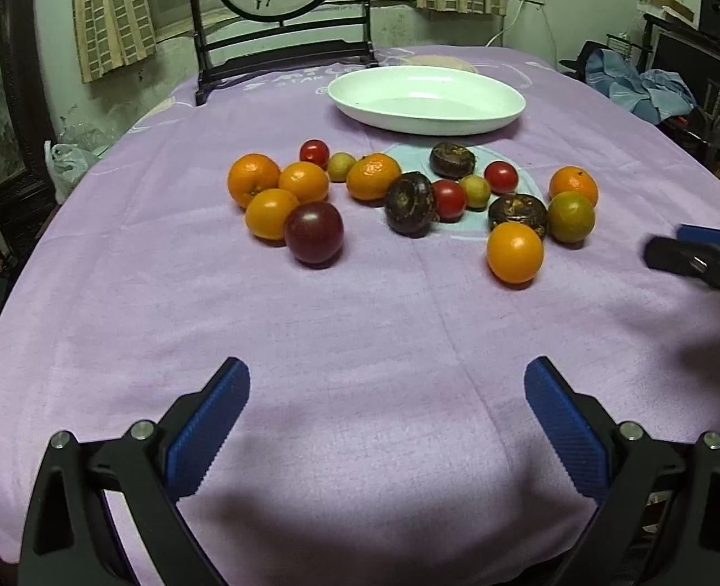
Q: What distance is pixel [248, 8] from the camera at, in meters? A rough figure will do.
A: About 0.46 meters from the camera.
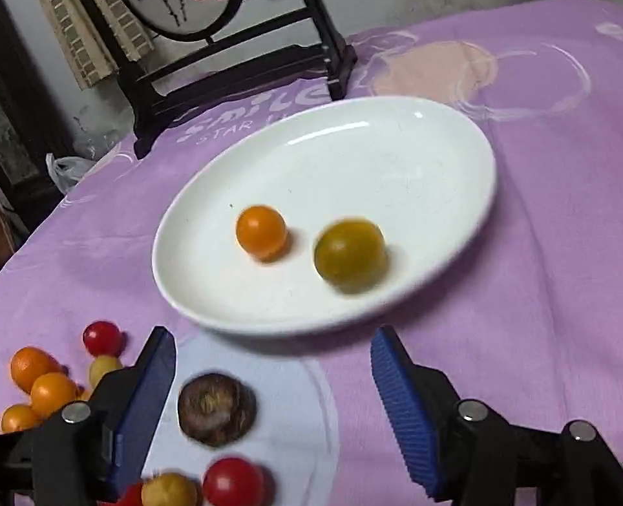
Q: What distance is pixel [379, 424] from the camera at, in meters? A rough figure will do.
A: About 0.17 meters from the camera.
